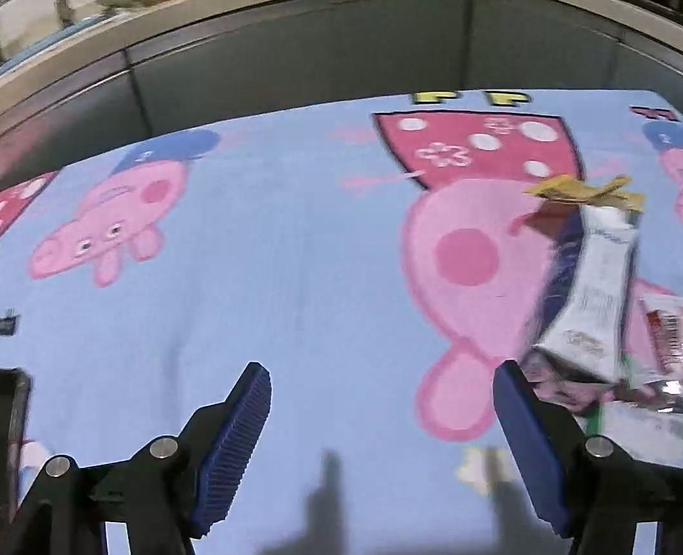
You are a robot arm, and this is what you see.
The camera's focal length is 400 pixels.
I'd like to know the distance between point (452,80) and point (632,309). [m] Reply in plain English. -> Just about 0.840 m.
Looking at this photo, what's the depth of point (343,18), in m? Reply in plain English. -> About 0.626 m.
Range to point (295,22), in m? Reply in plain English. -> Roughly 0.585 m.
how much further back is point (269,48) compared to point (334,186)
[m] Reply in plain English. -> 0.286 m farther.
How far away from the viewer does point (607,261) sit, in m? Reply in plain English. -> About 0.179 m.
